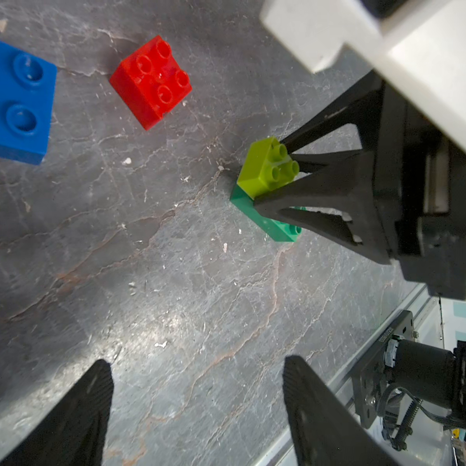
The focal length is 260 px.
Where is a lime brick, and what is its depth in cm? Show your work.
Position in the image: (269, 169)
Edge pixels: (240, 186), (286, 151)
Apparent size = √((286 - 240)² + (186 - 151)²) = 58 px
Real size ≈ 3.6 cm
Depth = focal length × real size / apparent size = 260 × 3.6 / 58 = 16.1 cm
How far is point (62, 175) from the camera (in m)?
0.129
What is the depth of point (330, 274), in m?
0.282
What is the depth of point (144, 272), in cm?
15.3
